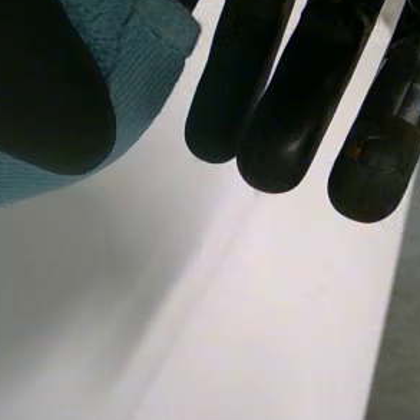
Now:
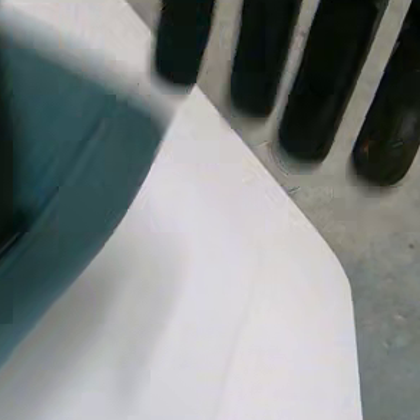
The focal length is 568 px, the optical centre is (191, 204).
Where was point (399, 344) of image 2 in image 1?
out of view
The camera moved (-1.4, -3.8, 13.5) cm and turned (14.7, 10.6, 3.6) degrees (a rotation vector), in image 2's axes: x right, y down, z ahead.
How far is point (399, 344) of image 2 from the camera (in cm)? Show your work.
In image 1: out of view, so can't triangulate
Estimated depth ≈ 62.2 cm
